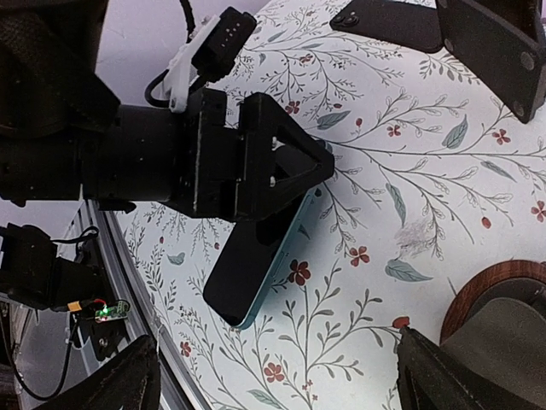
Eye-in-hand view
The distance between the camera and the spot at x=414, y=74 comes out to 22.3cm.
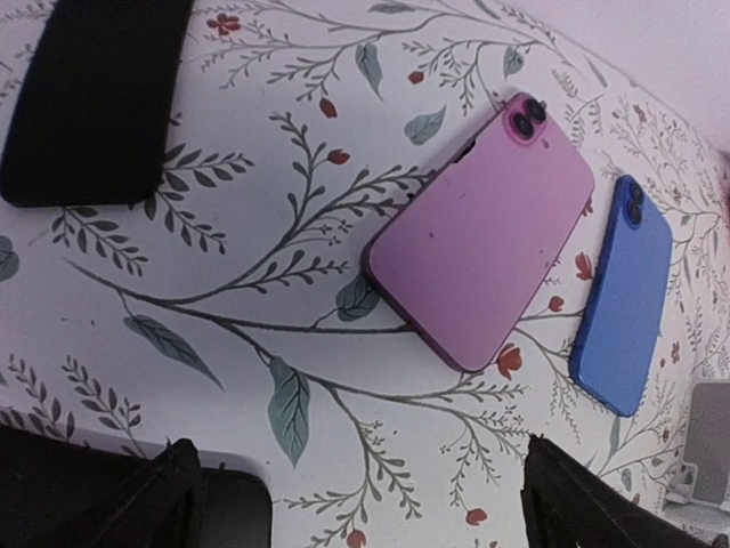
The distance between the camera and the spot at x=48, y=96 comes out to 11.2cm.
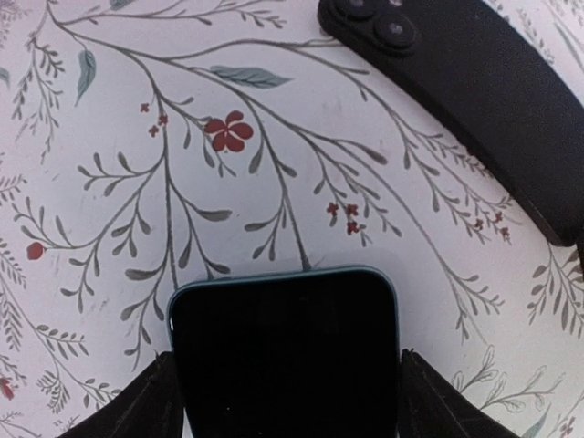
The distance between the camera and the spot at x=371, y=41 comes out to 9.8cm.
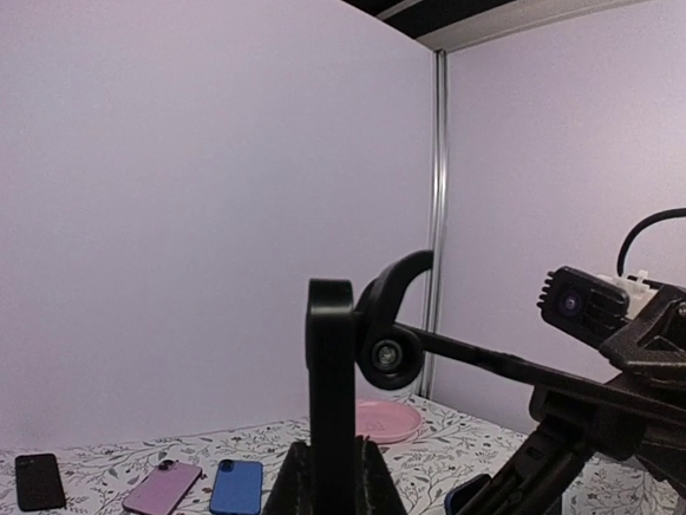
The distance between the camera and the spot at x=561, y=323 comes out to 20.8cm.
